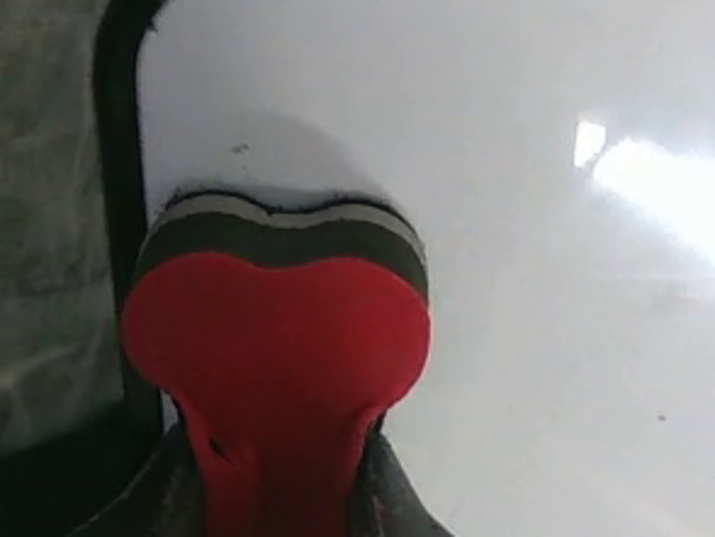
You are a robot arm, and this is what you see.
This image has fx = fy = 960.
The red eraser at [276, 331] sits 116 mm from the camera.
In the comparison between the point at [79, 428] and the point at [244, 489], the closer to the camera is the point at [244, 489].
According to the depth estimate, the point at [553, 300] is 140 mm from the camera.
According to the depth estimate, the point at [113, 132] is 121 mm from the camera.
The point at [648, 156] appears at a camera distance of 127 mm.
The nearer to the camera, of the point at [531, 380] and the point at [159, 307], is the point at [159, 307].
